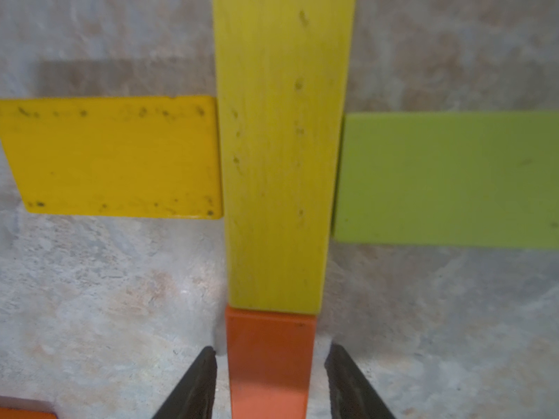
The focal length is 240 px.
Q1. Along the viewing direction, how far away is the orange block near (270, 326) (m)? No need to be exact.
A1. 0.07m

Q2. Estimate the real-world distance between the surface at (269, 208) and the yellow-green stem block near (280, 163). [m] No need to be exact.
A2. 0.01m

Q3. What's the camera depth reading for the yellow-green stem block near (280, 163) (m)? No need to be exact.
A3. 0.06m

Q4. For my depth test, please say which of the surface at (269, 208) and the bench near (92, 308) is the farther object.
A4. the bench near (92, 308)

Q5. Say which is nearer to the lens: the surface at (162, 339) or the surface at (69, 57).
A5. the surface at (69, 57)

Q6. Between the bench near (92, 308) and the surface at (69, 57), how far is it (m)? No need to be exact.
A6. 0.09m

